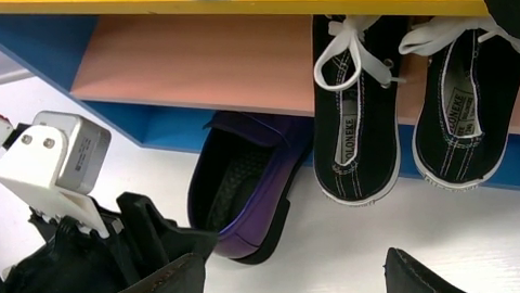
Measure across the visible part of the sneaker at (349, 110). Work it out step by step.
Real size ≈ 5.9 cm
Edge pixels: (315, 110), (395, 111)
Apparent size = √((395 - 315)² + (111 - 110)²) = 80 px
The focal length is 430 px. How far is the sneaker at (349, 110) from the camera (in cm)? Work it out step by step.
Depth = focal length × real size / apparent size = 430 × 5.9 / 80 = 31.7 cm
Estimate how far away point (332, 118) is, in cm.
29.8
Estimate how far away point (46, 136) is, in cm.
23.6
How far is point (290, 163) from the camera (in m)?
0.454
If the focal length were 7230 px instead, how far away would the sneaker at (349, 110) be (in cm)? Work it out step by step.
Depth = focal length × real size / apparent size = 7230 × 5.9 / 80 = 533.2 cm
